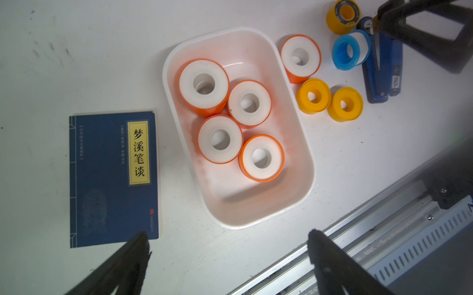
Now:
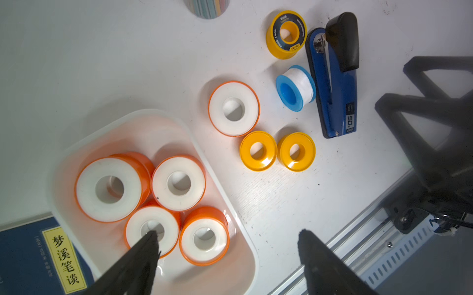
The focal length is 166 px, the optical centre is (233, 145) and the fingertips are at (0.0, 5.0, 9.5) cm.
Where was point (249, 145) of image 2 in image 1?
[306, 91]
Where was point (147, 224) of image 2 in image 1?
[215, 134]
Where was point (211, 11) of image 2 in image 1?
out of view
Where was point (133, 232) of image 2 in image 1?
[204, 136]
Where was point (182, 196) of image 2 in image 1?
[250, 113]
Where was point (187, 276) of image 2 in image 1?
[236, 198]
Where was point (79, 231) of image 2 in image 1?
[176, 108]
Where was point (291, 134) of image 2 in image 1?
[343, 87]
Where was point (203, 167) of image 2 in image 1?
[271, 94]
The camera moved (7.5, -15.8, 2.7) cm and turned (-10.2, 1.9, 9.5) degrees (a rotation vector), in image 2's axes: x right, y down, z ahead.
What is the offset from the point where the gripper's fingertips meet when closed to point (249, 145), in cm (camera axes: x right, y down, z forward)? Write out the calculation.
Match in image 1: (306, 91)
Lens distortion: small
Corrected for the turn = (306, 91) rotated by (10.2, -1.9, -9.5) degrees = (292, 45)
Parallax in y = 45 − 145 = -100 px
Pixels from centre = 45 − 145 = -100 px
Depth = (focal length × move down − pixels from centre × move ahead) ÷ parallax = (166 × (-15.8) − (-100) × 2.7) ÷ (-100) = (-2622.8 − (-270)) ÷ (-100) = -2352.8 ÷ (-100) = 23.5 cm
Right of the camera = (x − centre x) × depth ÷ focal length = (249 − 233) × 23.5 ÷ 166 = 2.3 cm
Down from the camera = (y − centre y) × depth ÷ focal length = (145 − 145) × 23.5 ÷ 166 = 0.0 cm
Offset = (right, down, depth) − fingertips = (2.3, 0.0, 23.5) − (0.0, 5.0, 9.5) = (2.3, -5.0, 14.0) cm
Would closing now pinch that exact spot? no
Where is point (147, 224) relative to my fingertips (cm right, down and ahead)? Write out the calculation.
Match in image 1: (215, 134)
Lens distortion: small
Corrected for the turn = (215, 134) rotated by (10.2, -1.9, -9.5) degrees = (205, 107)
Parallax in y = 107 − 224 = -117 px
Pixels from centre = 107 − 145 = -38 px
Depth = (focal length × move down − pixels from centre × move ahead) ÷ parallax = (166 × (-15.8) − (-38) × 2.7) ÷ (-117) = (-2622.8 − (-102.6)) ÷ (-117) = -2520.2 ÷ (-117) = 21.5 cm
Right of the camera ≈ -11.2 cm
Down from the camera ≈ 9.6 cm
Offset = (right, down, depth) − fingertips = (-11.2, 9.6, 21.5) − (0.0, 5.0, 9.5) = (-11.2, 4.6, 12.0) cm
Would closing now pinch that exact spot? no
